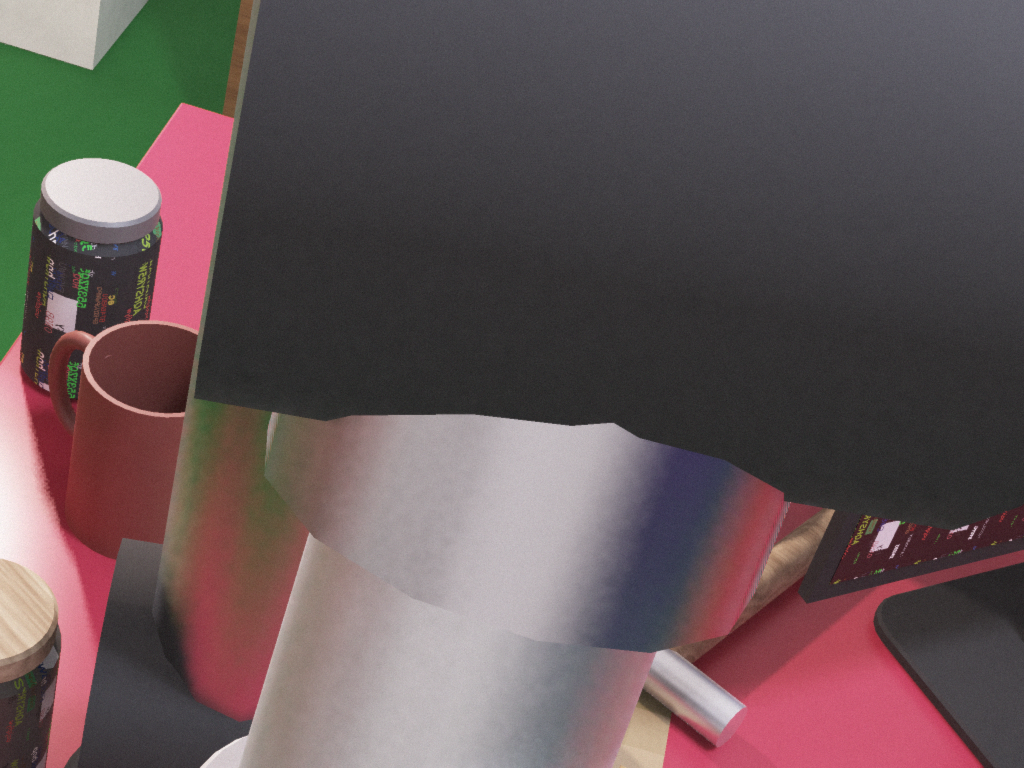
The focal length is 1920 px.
Depth reading at the mug near (120, 435) in mm? 978 millimetres
Depth reading at the surface at (474, 480) in mm? 270 millimetres
Depth reading at the jar near (88, 259) in mm? 1053 millimetres
Depth reading at the surface at (472, 691) in mm? 293 millimetres
Depth reading at the surface at (120, 527) in mm? 1016 millimetres
Depth reading at the surface at (24, 261) in mm? 2405 millimetres
